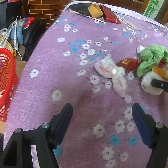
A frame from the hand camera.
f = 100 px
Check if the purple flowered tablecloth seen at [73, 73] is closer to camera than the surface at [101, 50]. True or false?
True.
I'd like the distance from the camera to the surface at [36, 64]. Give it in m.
0.244 m.
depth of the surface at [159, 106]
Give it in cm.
21.2 cm.
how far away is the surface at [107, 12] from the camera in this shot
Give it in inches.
15.7 in.
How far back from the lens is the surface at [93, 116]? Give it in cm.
19.7 cm.
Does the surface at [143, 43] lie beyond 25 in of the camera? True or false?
False.
